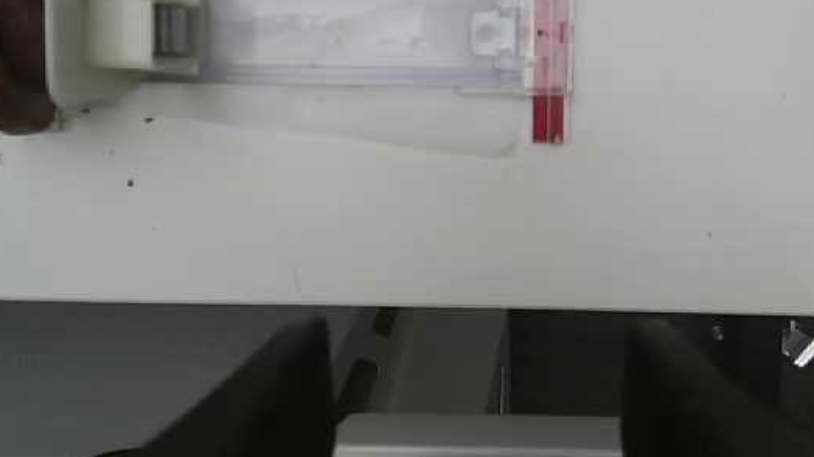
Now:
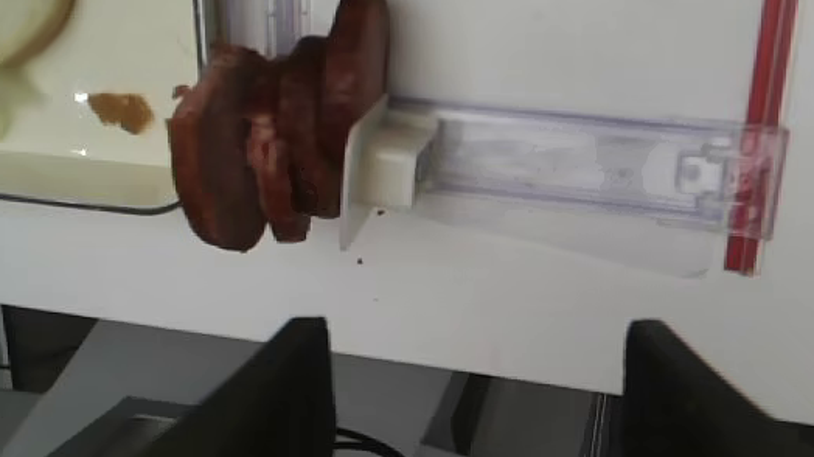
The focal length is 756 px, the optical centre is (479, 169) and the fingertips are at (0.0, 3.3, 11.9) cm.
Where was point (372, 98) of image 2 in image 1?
out of view
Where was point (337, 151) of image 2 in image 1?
out of view
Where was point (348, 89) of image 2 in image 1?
out of view
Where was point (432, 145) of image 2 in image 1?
[193, 16]
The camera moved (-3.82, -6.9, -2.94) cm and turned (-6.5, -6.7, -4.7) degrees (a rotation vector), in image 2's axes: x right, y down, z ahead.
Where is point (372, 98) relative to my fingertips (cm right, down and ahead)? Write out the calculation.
Match in image 1: out of view, so can't triangulate
Depth by eye ≈ 23.9 cm
Right of the camera = (x − centre x) × depth / focal length = (372 − 479) × 23.9 / 756 = -3.4 cm
Down from the camera = (y − centre y) × depth / focal length = (98 − 169) × 23.9 / 756 = -2.2 cm
From the fingertips = (right, down, depth) − fingertips = (-3.4, -2.2, 23.9) − (0.0, 3.3, 11.9) = (-3.4, -5.5, 12.0) cm
Would closing now pinch that exact spot? no
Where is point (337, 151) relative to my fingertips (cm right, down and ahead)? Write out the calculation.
Match in image 1: out of view, so can't triangulate
Depth by eye ≈ 22.2 cm
Right of the camera = (x − centre x) × depth / focal length = (337 − 479) × 22.2 / 756 = -4.2 cm
Down from the camera = (y − centre y) × depth / focal length = (151 − 169) × 22.2 / 756 = -0.5 cm
From the fingertips = (right, down, depth) − fingertips = (-4.2, -0.5, 22.2) − (0.0, 3.3, 11.9) = (-4.2, -3.8, 10.3) cm
Would closing now pinch that exact spot? no
